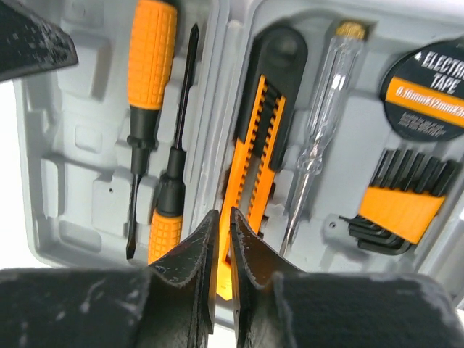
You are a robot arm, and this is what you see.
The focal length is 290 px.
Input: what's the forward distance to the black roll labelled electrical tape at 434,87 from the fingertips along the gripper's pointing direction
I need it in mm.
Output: Approximately 28 mm.
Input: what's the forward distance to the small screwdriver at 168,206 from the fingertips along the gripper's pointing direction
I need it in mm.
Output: Approximately 14 mm.
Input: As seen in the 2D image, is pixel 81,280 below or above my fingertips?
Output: Below.
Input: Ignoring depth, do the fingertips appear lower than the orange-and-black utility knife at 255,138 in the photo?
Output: Yes.
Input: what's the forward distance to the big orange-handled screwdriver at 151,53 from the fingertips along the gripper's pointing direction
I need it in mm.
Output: Approximately 57 mm.
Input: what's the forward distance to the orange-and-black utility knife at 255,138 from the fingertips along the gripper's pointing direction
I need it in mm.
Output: Approximately 29 mm.
